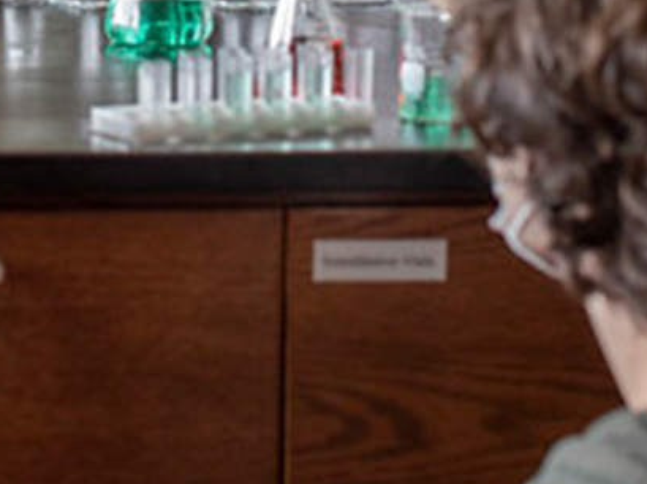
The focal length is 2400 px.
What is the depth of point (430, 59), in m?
1.746
